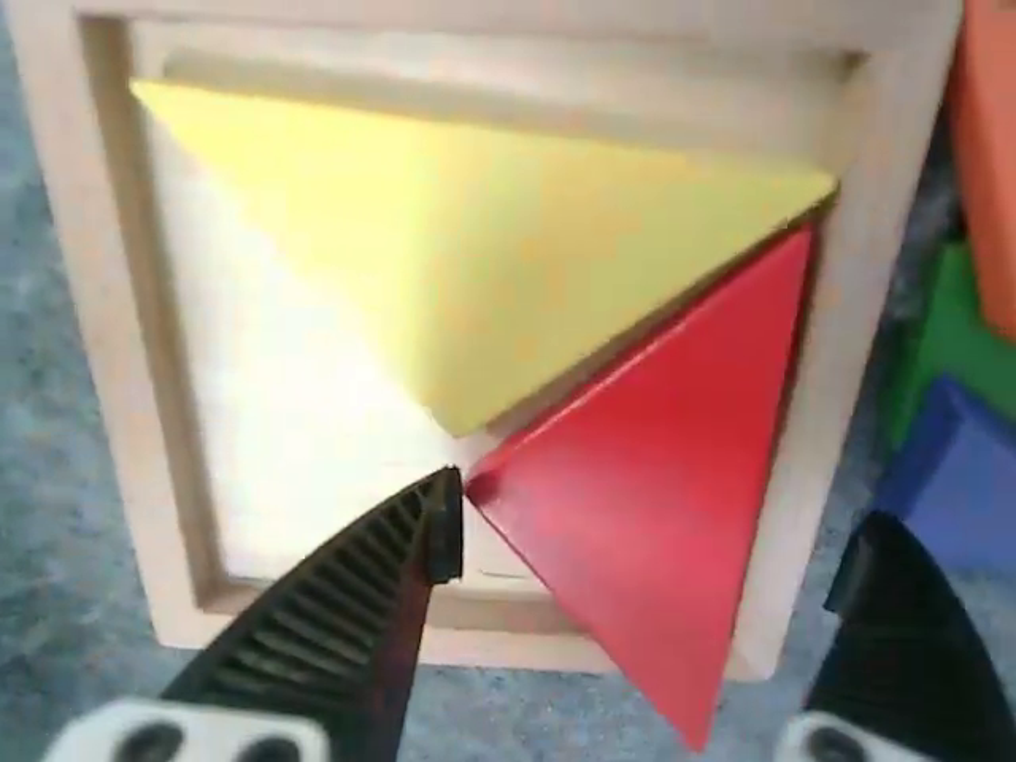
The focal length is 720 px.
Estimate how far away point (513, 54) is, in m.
0.098
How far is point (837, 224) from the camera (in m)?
0.102
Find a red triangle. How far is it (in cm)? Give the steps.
Location: (667, 431)
Edge pixels: (514, 436), (763, 491)
Span in pixels = √((763 - 514)² + (491 - 436)²) = 255 px
Physical span ≈ 4.2 cm
Distance = focal length × physical span / span in pixels = 720 × 4.2 / 255 = 11.9 cm
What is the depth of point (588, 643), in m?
0.139
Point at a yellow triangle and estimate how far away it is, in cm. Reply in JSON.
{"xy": [478, 256], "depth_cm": 10.8}
